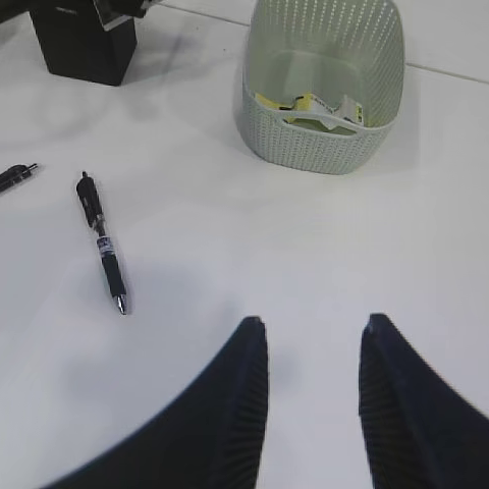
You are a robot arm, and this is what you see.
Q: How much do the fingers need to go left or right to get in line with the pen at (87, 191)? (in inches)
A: 8 inches to the left.
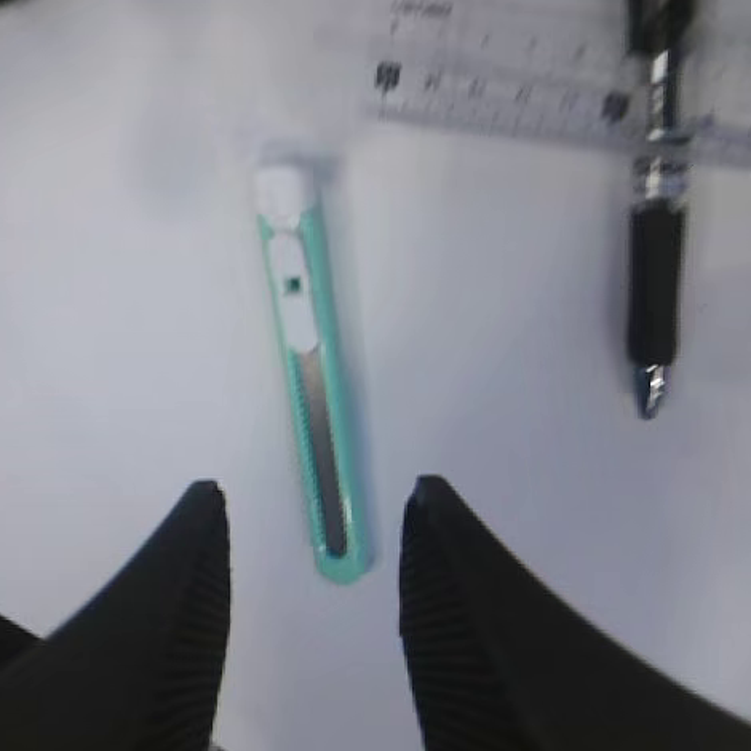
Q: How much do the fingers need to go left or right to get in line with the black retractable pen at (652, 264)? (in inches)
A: 3 inches to the right.
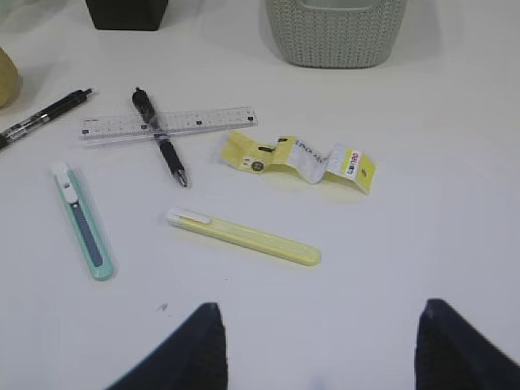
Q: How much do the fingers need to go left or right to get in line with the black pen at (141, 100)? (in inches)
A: 7 inches to the left.
